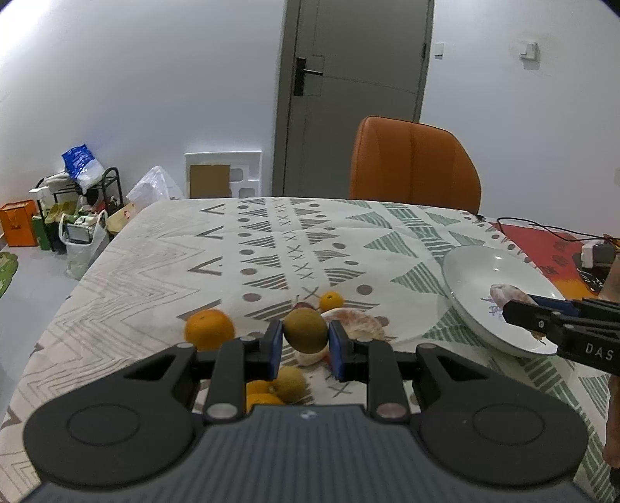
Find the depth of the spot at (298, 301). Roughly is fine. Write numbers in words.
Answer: thirty centimetres
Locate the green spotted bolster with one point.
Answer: not in the image
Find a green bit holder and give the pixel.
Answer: not in frame
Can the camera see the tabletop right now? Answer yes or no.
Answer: yes
